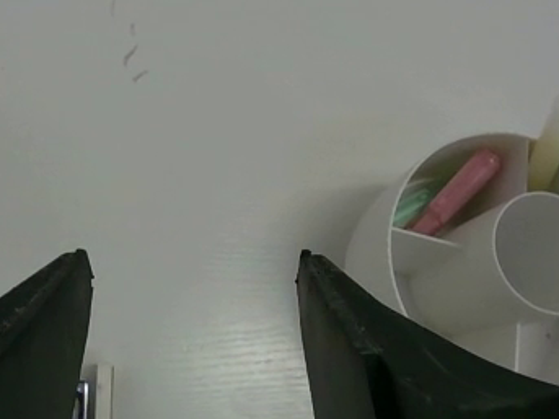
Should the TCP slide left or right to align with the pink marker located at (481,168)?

right

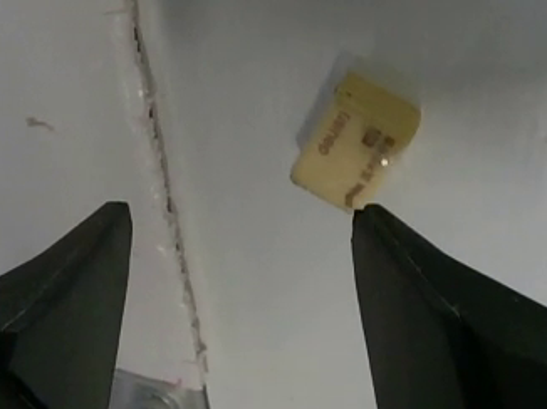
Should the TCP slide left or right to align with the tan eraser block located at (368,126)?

right

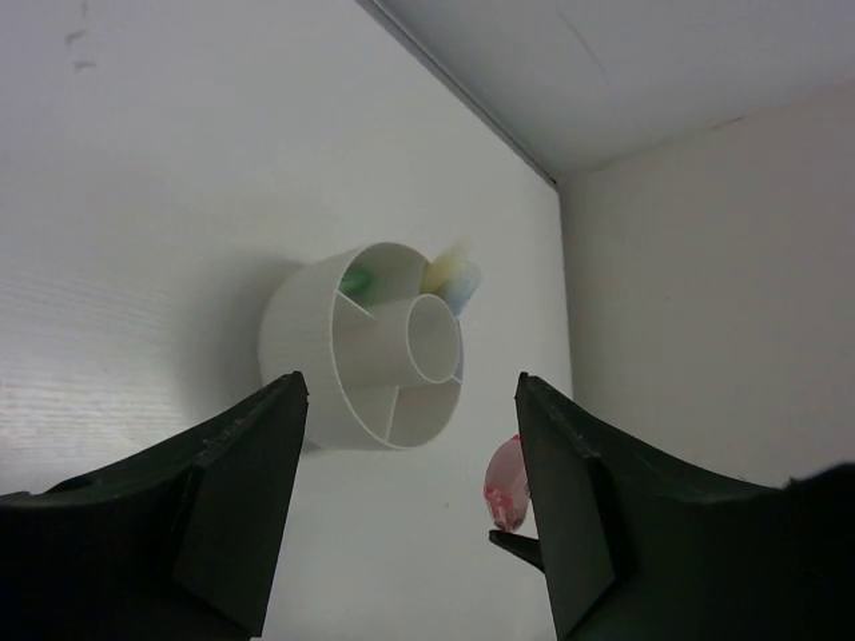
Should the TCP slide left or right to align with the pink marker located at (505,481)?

right

